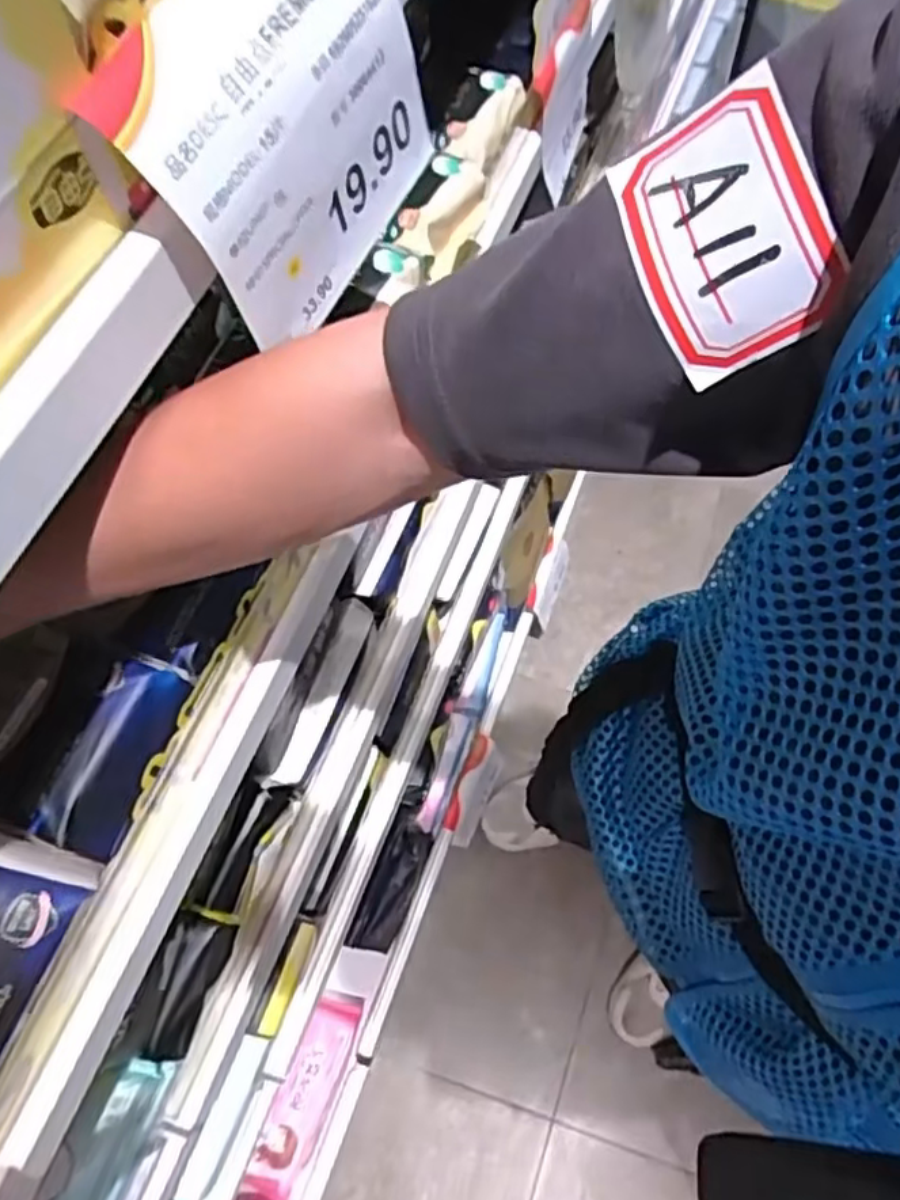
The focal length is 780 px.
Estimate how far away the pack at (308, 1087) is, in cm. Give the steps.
Edge pixels: (347, 998), (265, 1197)
Actual size ~ 26.9 cm
Apparent size = sqrt((347 - 265)**2 + (1197 - 998)**2) = 215 px
Depth = focal length * actual size / apparent size = 780 * 26.9 / 215 = 97.6 cm
